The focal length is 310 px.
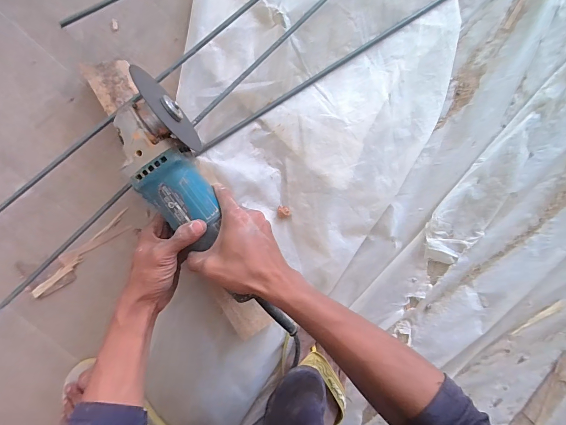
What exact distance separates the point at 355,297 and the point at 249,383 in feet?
0.63

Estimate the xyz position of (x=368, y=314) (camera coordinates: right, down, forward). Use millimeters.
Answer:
(128, 151, 460)

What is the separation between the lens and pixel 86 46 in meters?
0.42

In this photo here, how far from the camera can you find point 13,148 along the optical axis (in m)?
0.42

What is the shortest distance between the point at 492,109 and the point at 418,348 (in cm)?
37.2

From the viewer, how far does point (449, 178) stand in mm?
456

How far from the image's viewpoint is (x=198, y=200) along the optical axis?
331 millimetres

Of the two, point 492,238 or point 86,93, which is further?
point 492,238

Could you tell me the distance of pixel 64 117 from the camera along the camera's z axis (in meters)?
0.43

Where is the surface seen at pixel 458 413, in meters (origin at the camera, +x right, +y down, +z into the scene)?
(0.147, 0.168, 0.259)

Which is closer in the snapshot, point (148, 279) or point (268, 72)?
point (148, 279)

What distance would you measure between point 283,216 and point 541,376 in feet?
1.58

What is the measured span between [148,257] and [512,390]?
1.889ft

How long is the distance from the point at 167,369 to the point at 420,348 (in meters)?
0.37

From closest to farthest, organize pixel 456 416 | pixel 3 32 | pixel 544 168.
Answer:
pixel 456 416 → pixel 3 32 → pixel 544 168

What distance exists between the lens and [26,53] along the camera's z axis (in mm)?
419

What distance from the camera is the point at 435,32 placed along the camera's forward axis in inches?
17.64

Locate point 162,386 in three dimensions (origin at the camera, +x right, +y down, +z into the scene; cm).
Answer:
(-16.4, 23.7, 42.1)

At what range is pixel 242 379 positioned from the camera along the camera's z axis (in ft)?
1.42

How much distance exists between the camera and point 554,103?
47.4 cm

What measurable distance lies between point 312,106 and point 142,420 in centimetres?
41.2

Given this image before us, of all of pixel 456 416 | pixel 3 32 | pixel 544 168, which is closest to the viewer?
pixel 456 416
